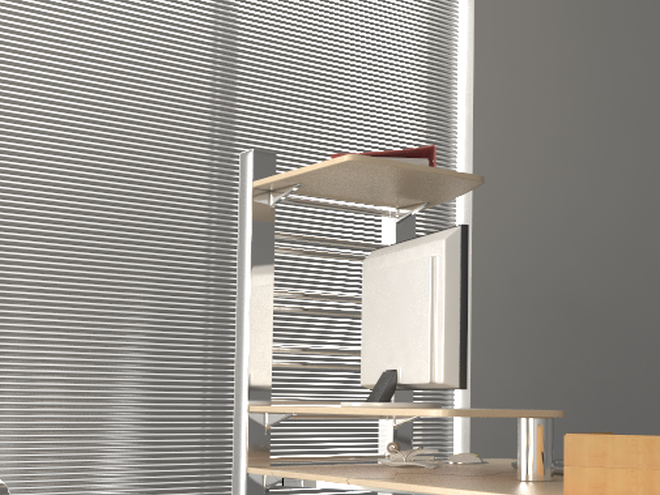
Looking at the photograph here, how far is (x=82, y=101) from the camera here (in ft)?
12.7

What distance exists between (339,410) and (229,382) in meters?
1.45

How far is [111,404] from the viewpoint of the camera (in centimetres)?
380

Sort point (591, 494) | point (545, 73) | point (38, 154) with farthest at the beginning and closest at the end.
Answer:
point (545, 73) > point (38, 154) > point (591, 494)

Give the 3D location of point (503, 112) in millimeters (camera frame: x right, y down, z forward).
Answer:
(716, -553, 4770)

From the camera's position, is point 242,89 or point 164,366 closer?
point 164,366

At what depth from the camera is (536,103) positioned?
16.0 feet

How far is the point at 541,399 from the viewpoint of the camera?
473 cm

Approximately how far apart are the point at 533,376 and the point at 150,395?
5.46 ft

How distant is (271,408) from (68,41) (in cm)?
158

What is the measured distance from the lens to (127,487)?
12.4 feet

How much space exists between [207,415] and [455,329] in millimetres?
1594

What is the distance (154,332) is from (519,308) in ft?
5.18

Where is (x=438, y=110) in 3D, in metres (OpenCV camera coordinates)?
(0.44, -0.55, 4.67)

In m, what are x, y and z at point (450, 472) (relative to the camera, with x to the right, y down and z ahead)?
(0.29, 0.55, 2.81)

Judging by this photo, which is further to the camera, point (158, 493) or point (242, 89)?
point (242, 89)

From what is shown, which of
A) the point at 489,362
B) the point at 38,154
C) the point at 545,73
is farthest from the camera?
the point at 545,73

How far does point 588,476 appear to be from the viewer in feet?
6.78

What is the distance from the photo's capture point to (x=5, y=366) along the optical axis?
3.63 meters

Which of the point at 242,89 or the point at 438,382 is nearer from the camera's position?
the point at 438,382

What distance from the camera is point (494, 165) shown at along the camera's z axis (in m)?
4.71

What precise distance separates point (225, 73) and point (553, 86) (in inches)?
60.5

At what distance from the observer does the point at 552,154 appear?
193 inches
